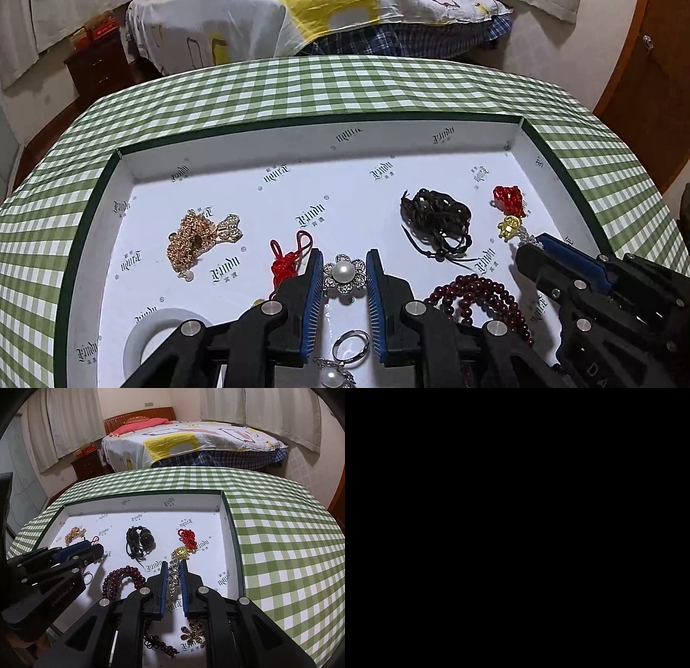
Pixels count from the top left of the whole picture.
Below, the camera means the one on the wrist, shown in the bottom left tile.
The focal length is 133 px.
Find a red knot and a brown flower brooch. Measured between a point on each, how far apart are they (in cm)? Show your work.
Red knot: pixel (188, 539), depth ~ 14.9 cm
Brown flower brooch: pixel (194, 633), depth ~ 8.9 cm
Difference across the image ~ 8.1 cm
Depth difference = 14.9 - 8.9 = 6.0 cm
Straight-line distance = sqrt(difference across the image**2 + depth difference**2) = sqrt(8.1**2 + 6.0**2) = 10.1 cm
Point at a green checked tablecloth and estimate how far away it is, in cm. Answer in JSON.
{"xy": [280, 539], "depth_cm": 14.4}
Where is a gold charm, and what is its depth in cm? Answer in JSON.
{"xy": [183, 552], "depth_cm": 14.5}
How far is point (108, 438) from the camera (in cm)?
136.8
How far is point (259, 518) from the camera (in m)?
0.17
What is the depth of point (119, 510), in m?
0.21
